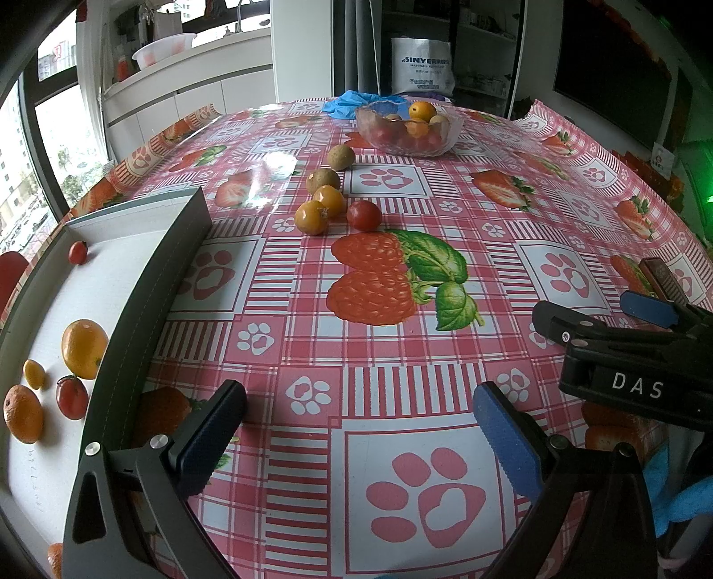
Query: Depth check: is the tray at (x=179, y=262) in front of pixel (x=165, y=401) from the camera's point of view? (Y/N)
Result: N
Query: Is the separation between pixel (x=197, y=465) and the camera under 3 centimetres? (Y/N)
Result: N
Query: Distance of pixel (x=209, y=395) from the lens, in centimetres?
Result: about 11.1 centimetres
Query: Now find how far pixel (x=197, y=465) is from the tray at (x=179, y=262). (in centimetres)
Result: about 13.5 centimetres
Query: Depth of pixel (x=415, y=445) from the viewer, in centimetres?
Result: about 10.1 centimetres
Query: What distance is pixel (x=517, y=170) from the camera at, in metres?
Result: about 0.276 metres
